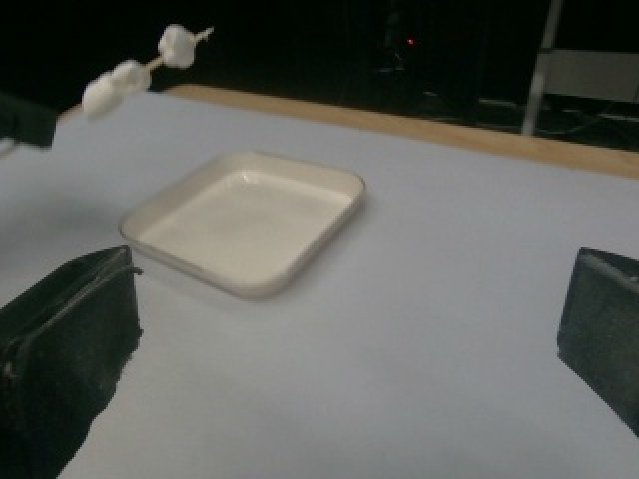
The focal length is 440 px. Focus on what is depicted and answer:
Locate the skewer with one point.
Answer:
(150,62)

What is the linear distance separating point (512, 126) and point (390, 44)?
2.042 feet

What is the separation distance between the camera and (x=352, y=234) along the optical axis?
12.44 inches

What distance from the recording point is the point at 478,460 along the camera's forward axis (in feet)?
0.60

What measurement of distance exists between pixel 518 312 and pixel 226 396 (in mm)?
165

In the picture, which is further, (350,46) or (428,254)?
(350,46)

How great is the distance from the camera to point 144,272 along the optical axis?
0.975 feet

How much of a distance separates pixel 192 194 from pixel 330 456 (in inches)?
9.93

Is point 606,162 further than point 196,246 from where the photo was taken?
Yes

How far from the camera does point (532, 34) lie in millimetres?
1595

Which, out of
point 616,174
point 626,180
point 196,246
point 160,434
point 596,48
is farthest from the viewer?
point 596,48

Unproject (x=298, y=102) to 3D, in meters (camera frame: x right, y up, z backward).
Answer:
(-0.030, 0.193, -0.609)

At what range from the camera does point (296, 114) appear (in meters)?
0.57

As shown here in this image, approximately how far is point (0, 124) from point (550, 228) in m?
0.35

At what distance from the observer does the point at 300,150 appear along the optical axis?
43.8 cm

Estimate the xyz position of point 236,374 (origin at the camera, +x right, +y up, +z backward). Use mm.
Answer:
(-43, -70, -225)

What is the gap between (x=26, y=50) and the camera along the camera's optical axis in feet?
2.76

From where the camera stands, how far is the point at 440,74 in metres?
1.86
